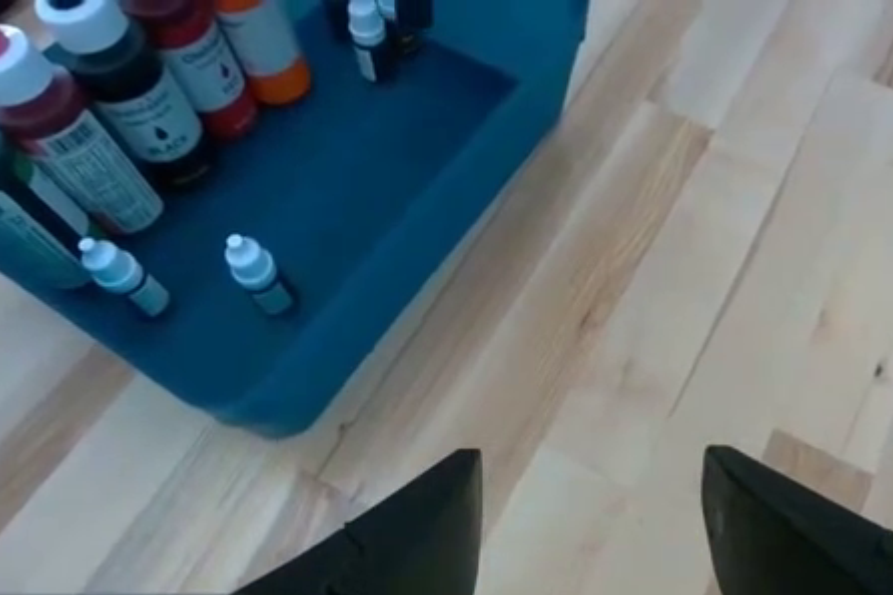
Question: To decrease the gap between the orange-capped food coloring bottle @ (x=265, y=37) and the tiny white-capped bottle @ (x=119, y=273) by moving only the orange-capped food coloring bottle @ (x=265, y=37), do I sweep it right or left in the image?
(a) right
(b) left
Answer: b

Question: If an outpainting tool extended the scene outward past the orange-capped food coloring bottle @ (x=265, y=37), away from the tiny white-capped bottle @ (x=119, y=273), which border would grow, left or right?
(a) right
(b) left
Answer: a

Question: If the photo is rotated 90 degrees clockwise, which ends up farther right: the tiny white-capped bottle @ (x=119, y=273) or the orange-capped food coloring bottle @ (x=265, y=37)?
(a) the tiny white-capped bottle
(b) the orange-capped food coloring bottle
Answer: b

